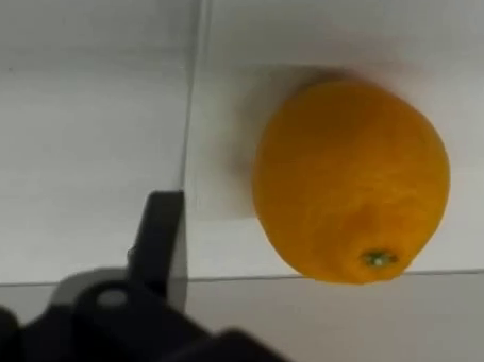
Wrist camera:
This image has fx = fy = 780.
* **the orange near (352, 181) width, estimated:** 6.1 centimetres
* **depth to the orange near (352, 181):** 22.3 centimetres
